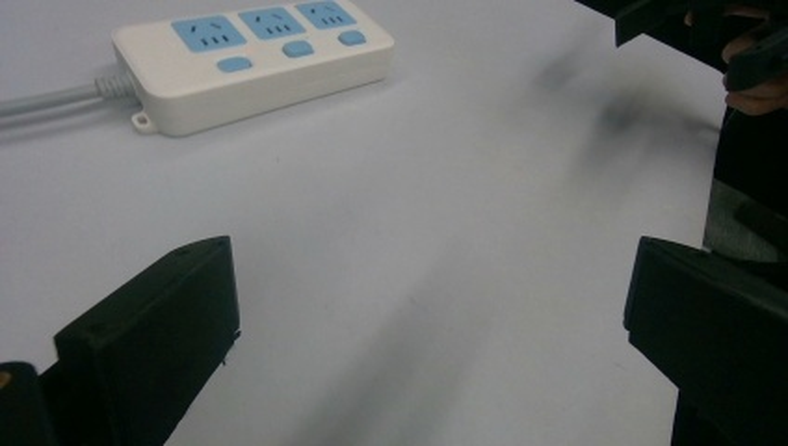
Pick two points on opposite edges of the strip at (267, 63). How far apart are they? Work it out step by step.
Actual size ~ 16.6 cm
Edge pixels: (129, 85), (393, 43)
Size in the image = sqrt((393 - 129)**2 + (85 - 43)**2) = 267 px
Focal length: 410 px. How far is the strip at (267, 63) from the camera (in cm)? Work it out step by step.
Depth = focal length * actual size / size in the image = 410 * 16.6 / 267 = 25.5 cm
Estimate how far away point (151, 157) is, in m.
0.217
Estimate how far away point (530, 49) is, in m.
0.386
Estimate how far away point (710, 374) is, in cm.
6.8
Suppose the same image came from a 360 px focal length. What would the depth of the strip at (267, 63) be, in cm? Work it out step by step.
Depth = focal length * actual size / size in the image = 360 * 16.6 / 267 = 22.4 cm
